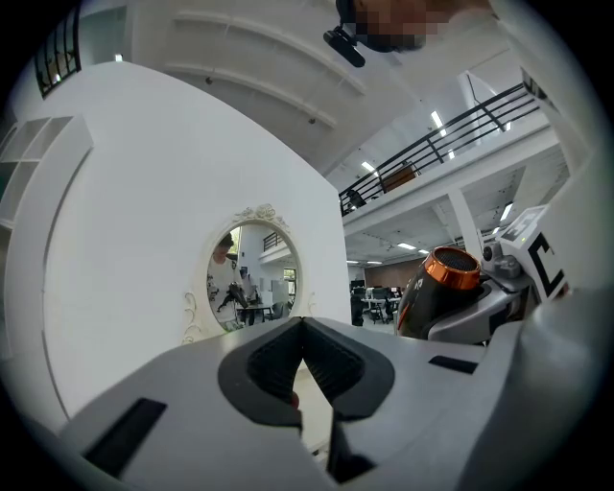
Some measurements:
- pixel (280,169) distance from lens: 0.90 m.
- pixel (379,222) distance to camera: 2.92 m.
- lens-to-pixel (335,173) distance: 5.04 m.
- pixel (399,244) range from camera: 4.33 m.
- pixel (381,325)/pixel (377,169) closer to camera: Pixel (377,169).
